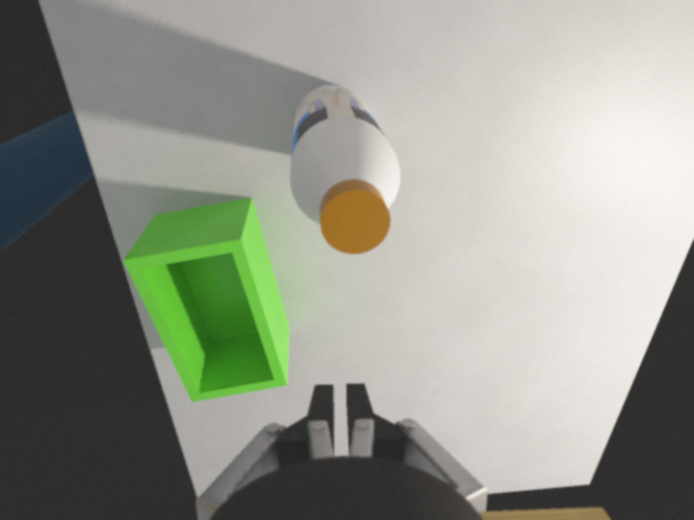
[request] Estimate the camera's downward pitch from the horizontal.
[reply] 59°
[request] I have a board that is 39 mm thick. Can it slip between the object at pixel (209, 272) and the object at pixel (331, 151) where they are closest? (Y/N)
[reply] Y
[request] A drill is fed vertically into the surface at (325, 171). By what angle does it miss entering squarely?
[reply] 65°
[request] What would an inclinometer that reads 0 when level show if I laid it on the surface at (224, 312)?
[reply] 0°
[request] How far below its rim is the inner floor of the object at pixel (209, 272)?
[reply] 66 mm
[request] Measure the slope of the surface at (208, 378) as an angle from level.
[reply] 90°
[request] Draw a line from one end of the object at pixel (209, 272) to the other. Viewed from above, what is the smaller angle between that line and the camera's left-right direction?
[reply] 81°
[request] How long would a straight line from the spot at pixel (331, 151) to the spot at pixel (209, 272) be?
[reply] 215 mm
